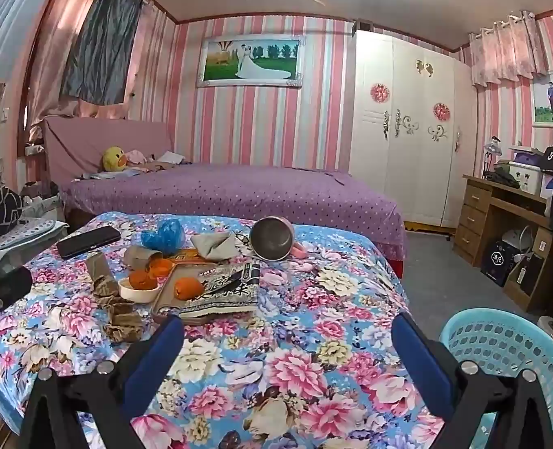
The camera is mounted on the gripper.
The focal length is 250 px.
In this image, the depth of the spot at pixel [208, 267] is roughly 40 cm.
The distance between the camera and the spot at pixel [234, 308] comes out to 27 cm.
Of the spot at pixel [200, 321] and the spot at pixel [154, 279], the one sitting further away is the spot at pixel [154, 279].
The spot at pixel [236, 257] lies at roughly 44 cm from the camera.
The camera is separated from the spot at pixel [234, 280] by 31 cm.
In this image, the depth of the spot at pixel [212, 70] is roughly 273 cm.
